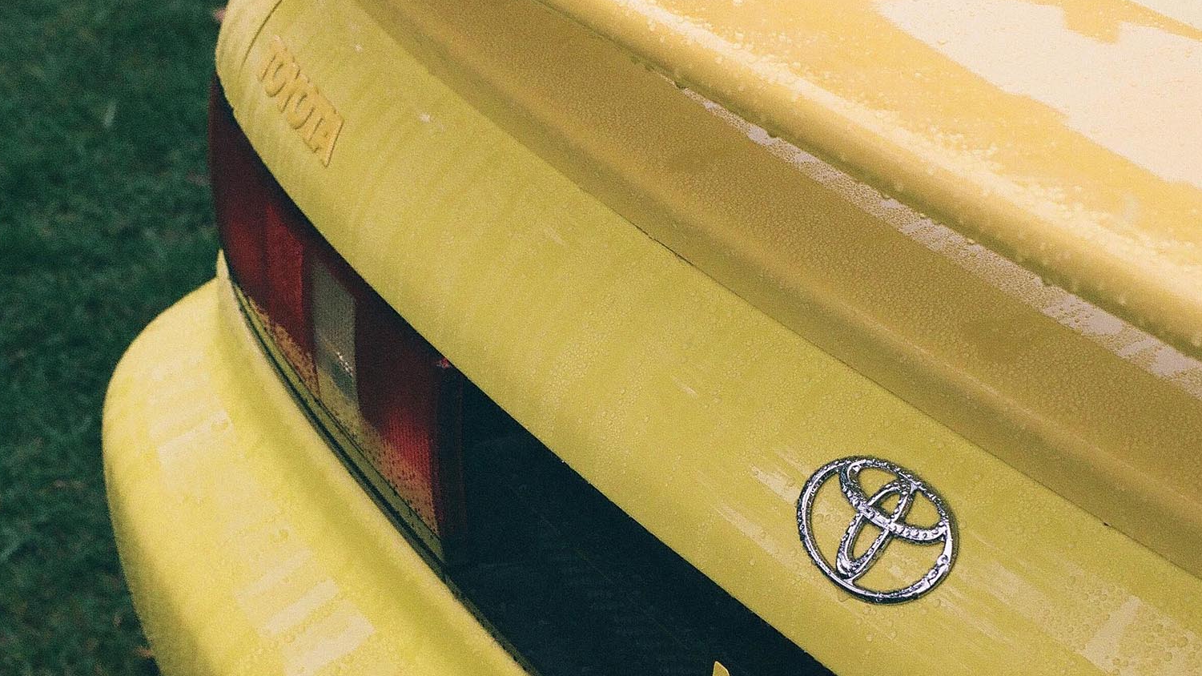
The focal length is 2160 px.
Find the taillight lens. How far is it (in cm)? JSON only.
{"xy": [339, 338], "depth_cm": 131.4}
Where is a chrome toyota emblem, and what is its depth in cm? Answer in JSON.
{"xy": [877, 525], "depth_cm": 102.3}
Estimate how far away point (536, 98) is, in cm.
115.8
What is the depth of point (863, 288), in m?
1.040
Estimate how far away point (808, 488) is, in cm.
104.3
